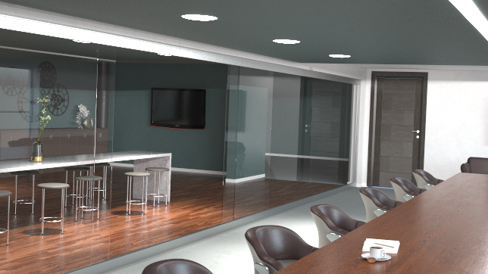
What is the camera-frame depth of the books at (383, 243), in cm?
359.5
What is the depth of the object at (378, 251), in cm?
330.3
